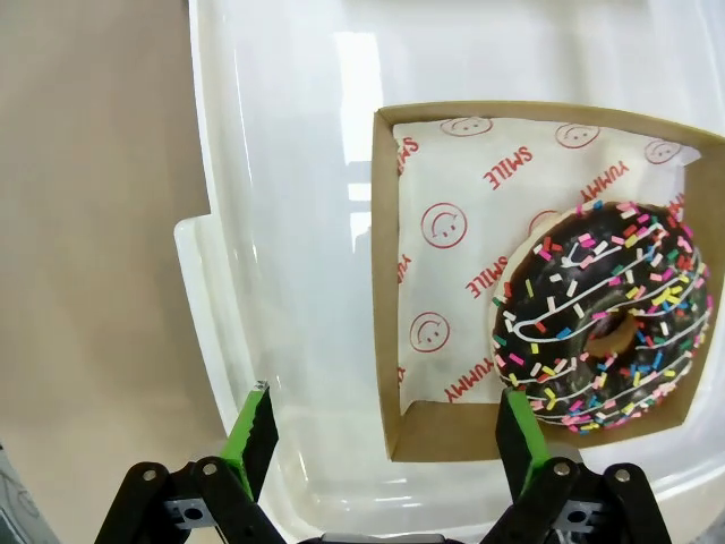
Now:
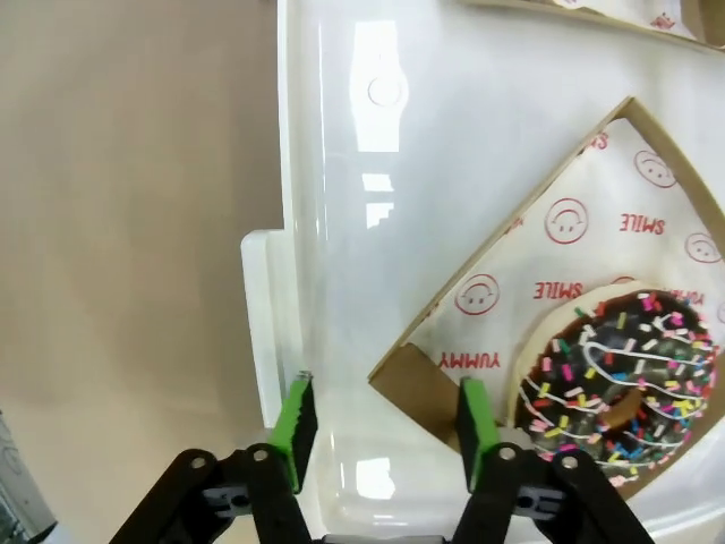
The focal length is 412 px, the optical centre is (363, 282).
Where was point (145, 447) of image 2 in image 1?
[128, 451]
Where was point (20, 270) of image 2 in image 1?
out of view
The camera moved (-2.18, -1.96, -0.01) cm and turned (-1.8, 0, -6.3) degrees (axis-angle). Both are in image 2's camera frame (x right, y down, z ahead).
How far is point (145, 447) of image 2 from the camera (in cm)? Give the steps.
In image 1: (128, 451)
Lens distortion: too large to triangulate
Depth ≈ 21.1 cm
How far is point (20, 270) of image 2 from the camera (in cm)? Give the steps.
In image 1: out of view, so can't triangulate
Depth ≈ 18.7 cm
